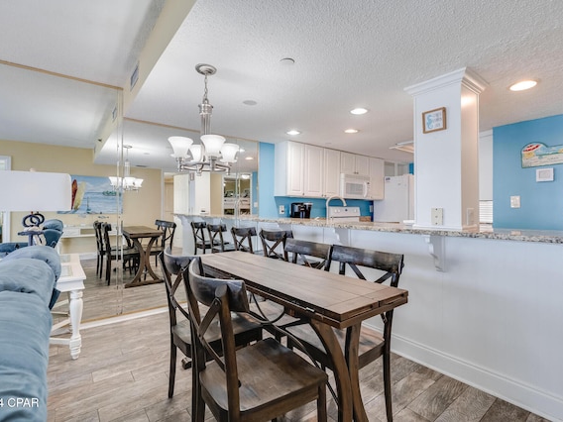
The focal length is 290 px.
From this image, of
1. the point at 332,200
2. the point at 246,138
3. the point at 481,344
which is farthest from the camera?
the point at 332,200

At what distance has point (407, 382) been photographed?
1.92m

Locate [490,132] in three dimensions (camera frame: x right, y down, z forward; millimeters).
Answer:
(2717, -1026, 3691)

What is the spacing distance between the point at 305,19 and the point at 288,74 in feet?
2.05

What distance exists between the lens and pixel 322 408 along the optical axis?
46.1 inches

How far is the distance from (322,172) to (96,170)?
3.16 m

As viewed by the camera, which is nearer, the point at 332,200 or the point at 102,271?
the point at 102,271

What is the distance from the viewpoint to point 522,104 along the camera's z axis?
8.87 ft

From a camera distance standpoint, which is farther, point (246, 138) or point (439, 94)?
point (246, 138)

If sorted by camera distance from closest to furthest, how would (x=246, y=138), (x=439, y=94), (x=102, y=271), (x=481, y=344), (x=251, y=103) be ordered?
(x=481, y=344)
(x=439, y=94)
(x=251, y=103)
(x=102, y=271)
(x=246, y=138)

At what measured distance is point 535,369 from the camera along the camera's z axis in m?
1.67

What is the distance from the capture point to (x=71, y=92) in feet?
9.72

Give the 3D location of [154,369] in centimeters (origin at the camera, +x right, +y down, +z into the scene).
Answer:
(-92, 115, 209)

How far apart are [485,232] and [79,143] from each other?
3.92m

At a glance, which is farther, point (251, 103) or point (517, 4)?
point (251, 103)

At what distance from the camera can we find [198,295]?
108 centimetres

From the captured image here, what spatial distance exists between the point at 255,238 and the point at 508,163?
3402mm

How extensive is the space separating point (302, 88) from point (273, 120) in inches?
36.2

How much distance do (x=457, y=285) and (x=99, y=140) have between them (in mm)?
3963

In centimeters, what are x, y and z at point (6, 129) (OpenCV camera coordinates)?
(-250, -75, 263)

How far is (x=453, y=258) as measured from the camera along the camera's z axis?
203cm

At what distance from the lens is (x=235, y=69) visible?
2.10 metres

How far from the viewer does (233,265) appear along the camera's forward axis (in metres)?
1.95
